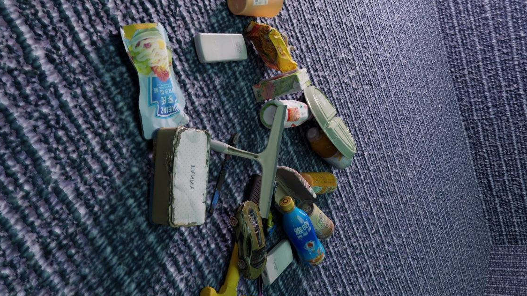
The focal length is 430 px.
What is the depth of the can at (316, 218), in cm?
109.4
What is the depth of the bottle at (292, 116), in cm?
105.1
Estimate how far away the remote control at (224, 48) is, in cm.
90.2
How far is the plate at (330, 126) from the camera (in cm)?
114.8
